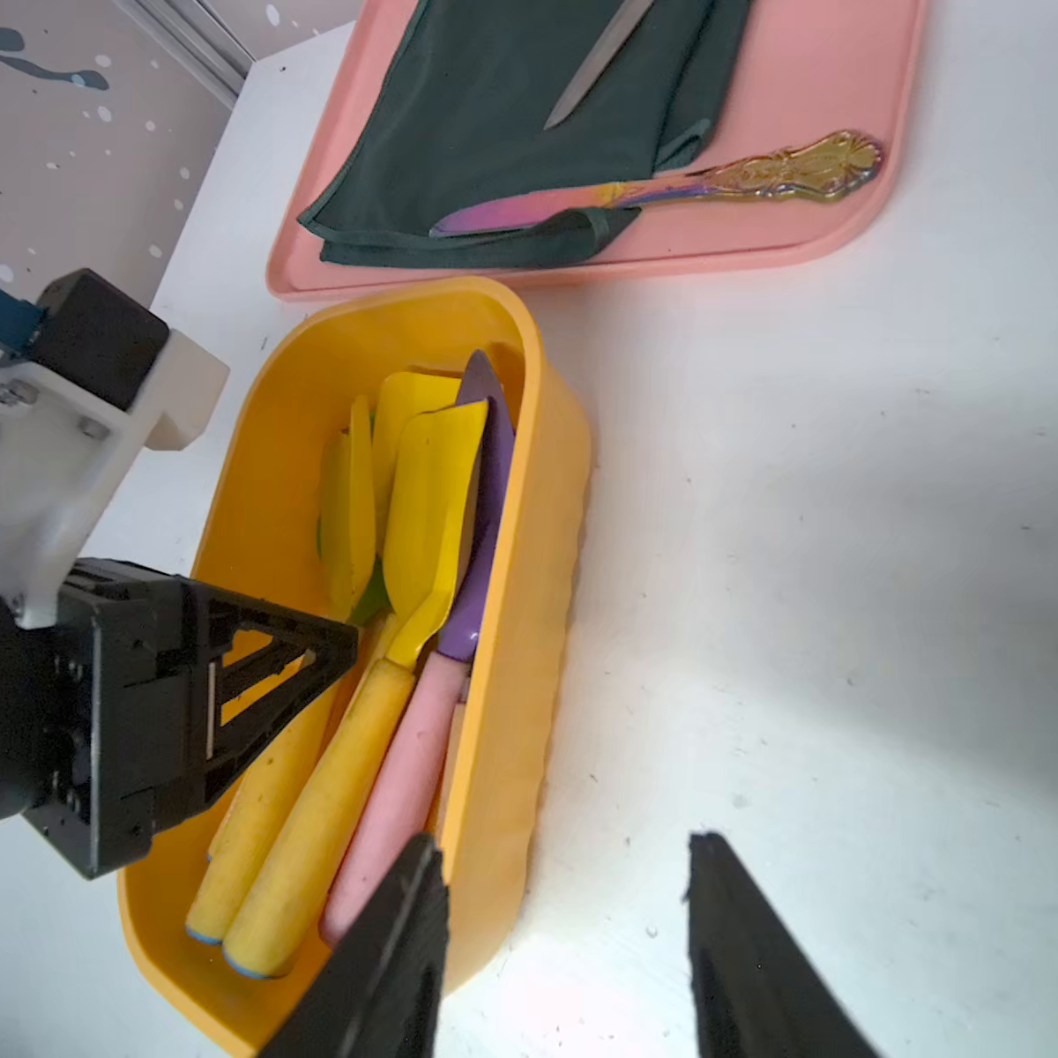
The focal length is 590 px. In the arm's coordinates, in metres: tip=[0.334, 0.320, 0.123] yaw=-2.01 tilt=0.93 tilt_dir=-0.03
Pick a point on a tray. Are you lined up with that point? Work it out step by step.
Tray: pixel (829, 56)
Where the gripper would land if it went straight down: (725, 817)
Gap right in the image ≈ 0.069 m
Gap up in the image ≈ 0.268 m
Image right, in the arm's axes = (cos(yaw), sin(yaw)) = (cos(-2.01), sin(-2.01)) = (-0.425, -0.905)
Image up, in the arm's axes = (-sin(yaw), cos(yaw)) = (0.905, -0.425)
Move = gap right × image right + gap up × image up = 0.069 × (-0.425, -0.905) + 0.268 × (0.905, -0.425) = (0.213, -0.176) m
Target = tip + move = (0.334, 0.320) + (0.213, -0.176) = (0.547, 0.144) m
Distance to move = √(0.213² + (-0.176)²) = 0.276 m
Lined up (within 0.02 m)? 0.276 ≥ 0.02, so no
